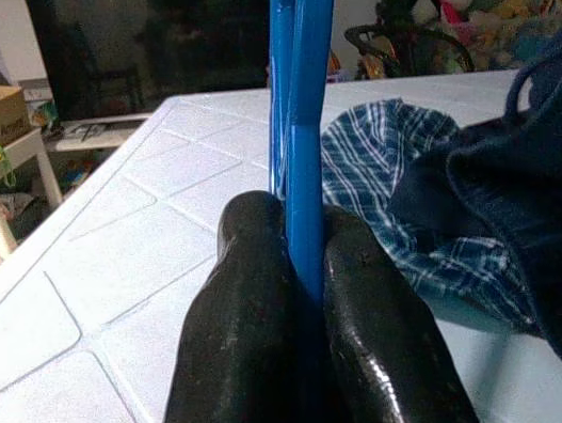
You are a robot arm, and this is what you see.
The spot at (523, 235) or the spot at (395, 177), farther from camera?
A) the spot at (395, 177)
B) the spot at (523, 235)
A) the spot at (395, 177)
Which is farther away in this picture, the spot at (112, 406) or the spot at (254, 176)?
A) the spot at (254, 176)
B) the spot at (112, 406)
A) the spot at (254, 176)
Now determine: the spot at (174, 270) or the spot at (75, 324), which is farther from the camera?
A) the spot at (174, 270)
B) the spot at (75, 324)
A) the spot at (174, 270)
What is the distance between the camera and the spot at (128, 235)?
A) 0.582 meters
B) 0.213 meters
C) 0.352 meters
C) 0.352 meters
Distance from the spot at (75, 324) to the spot at (523, 235)?
A) 0.113 meters
B) 0.242 meters
B) 0.242 meters
Between the spot at (395, 177) and the spot at (174, 270), how far is it?
A) 0.163 meters
B) 0.336 meters
C) 0.696 meters
A) 0.163 meters
